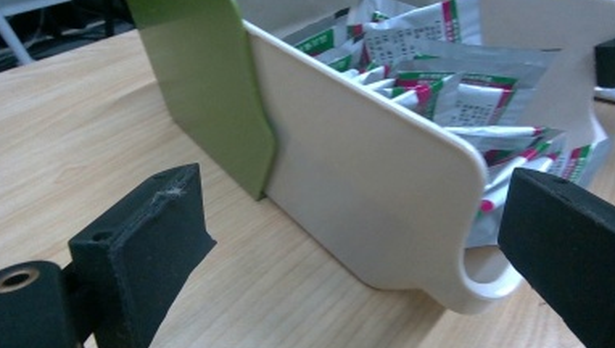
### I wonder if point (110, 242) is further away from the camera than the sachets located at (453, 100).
nope

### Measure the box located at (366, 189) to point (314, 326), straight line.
3.1 in

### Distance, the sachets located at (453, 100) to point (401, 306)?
4.2 in

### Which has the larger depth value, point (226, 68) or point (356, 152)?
point (226, 68)

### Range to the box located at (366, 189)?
5.1 in

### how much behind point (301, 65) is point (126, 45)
10.2 in

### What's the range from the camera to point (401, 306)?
6.8 in

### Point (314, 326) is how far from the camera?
6.6 in

